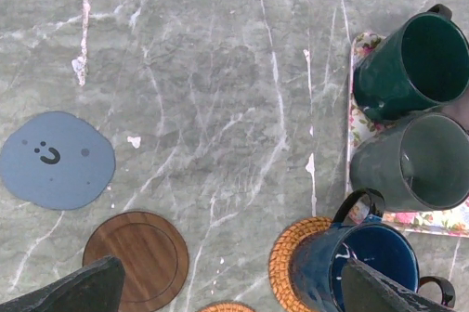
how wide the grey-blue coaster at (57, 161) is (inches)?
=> 3.4in.
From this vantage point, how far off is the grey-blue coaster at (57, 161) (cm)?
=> 33.8cm.
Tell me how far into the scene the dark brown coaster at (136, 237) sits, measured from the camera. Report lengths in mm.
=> 351mm.
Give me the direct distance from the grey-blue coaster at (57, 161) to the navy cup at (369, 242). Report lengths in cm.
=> 28.4cm.
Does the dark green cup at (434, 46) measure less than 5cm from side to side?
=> No.
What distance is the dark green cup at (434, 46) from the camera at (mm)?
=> 402mm.
